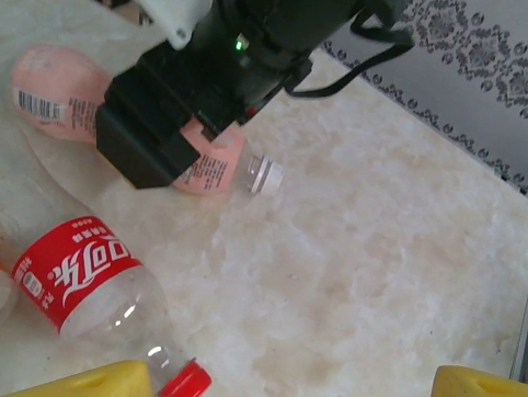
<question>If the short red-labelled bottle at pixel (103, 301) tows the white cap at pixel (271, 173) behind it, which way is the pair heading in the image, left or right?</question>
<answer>left</answer>
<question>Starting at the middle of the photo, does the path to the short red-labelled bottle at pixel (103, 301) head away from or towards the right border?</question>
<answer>away from</answer>
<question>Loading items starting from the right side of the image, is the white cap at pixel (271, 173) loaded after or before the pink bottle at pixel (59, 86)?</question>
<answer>before</answer>
